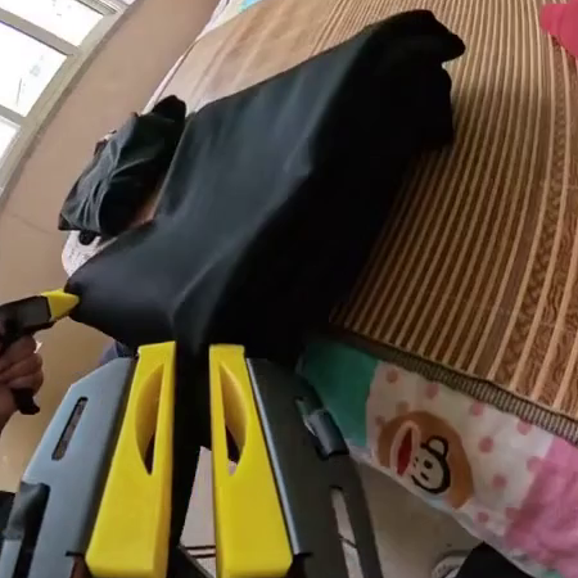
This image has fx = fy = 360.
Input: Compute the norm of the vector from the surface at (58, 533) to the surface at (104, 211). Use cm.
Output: Roughly 64.0 centimeters in a straight line.
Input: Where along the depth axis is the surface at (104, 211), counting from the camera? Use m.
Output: I'd estimate 0.588 meters.
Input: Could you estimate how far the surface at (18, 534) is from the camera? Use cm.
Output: Roughly 4.4 centimeters from the viewpoint.
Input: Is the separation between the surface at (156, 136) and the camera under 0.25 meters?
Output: no
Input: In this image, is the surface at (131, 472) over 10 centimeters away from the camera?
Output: no
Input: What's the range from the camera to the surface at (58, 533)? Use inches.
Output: The surface at (58, 533) sits about 1.8 inches away.
